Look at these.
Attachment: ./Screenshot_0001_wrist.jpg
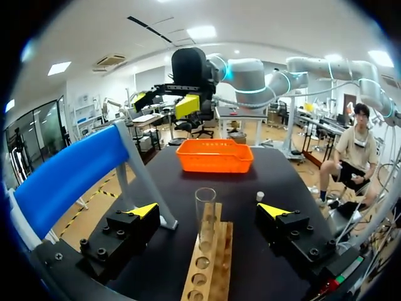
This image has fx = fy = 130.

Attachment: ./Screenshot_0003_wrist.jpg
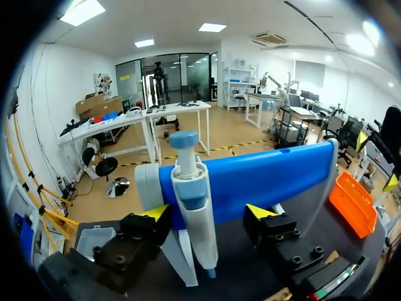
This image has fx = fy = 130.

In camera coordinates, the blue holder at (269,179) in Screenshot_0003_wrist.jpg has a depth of 12.9 cm.
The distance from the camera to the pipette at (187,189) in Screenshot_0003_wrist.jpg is 8.5 cm.
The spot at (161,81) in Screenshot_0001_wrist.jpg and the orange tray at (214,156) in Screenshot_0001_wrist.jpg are 571.4 cm apart.
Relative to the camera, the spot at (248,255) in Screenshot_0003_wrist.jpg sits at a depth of 25.0 cm.
